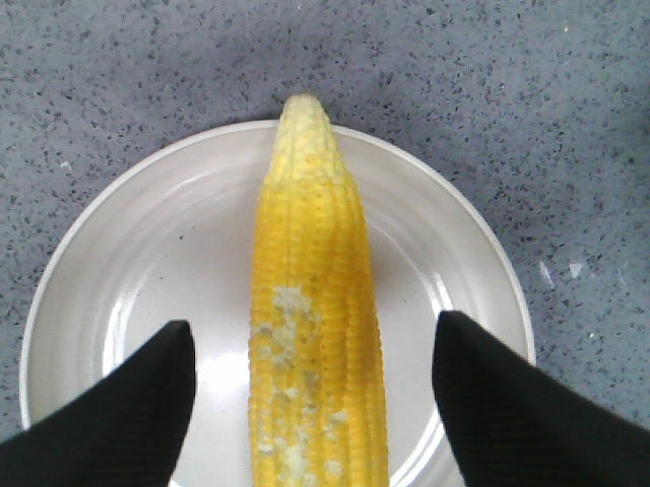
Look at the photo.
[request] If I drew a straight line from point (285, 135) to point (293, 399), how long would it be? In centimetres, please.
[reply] 8.9cm.
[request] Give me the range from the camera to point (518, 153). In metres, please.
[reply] 0.224m.
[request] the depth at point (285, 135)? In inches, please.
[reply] 7.0in.
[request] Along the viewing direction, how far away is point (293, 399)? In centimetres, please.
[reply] 16.1cm.
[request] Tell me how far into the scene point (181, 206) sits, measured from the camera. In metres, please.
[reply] 0.202m.
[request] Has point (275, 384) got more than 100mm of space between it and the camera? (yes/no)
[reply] Yes.
